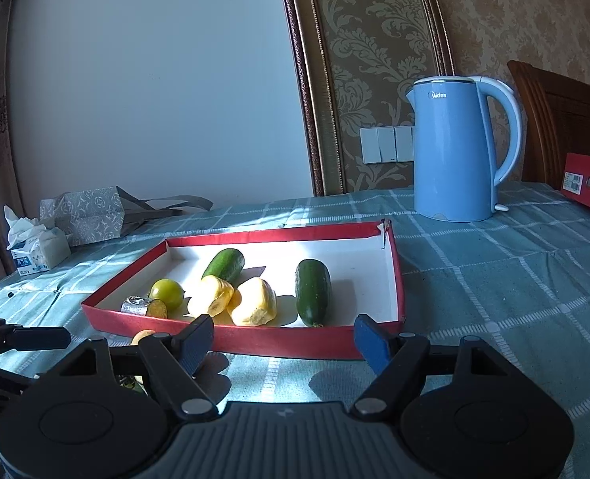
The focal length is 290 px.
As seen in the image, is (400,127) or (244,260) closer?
(244,260)

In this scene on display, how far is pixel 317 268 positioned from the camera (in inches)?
10.60

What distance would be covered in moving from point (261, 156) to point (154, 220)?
324 millimetres

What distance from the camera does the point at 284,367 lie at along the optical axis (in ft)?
0.66

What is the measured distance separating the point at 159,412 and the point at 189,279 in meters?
0.32

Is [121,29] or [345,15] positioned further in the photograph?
[121,29]

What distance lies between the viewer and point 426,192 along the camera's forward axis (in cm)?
44.7

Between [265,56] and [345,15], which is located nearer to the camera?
[345,15]

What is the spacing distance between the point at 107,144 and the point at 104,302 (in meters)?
0.75

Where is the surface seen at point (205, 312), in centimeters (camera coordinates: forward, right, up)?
(24.1, -7.6, -6.3)

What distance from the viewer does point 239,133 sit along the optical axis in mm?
750

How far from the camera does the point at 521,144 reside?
33.7 cm

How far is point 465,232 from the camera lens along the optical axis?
0.38 meters

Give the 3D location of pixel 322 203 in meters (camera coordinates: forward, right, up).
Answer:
(0.610, 0.058, 0.074)

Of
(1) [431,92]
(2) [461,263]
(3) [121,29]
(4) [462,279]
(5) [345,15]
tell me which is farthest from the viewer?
(3) [121,29]

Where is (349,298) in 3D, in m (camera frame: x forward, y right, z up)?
(0.270, 0.051, -0.054)

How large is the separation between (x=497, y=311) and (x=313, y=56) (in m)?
0.66

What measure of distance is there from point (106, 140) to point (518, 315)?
1.08m

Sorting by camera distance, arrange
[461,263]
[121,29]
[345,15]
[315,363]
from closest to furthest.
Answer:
[315,363]
[461,263]
[345,15]
[121,29]

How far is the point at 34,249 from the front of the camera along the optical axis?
1.465 ft

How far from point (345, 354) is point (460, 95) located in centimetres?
40.5

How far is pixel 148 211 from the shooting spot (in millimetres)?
668

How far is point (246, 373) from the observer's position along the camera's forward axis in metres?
0.20
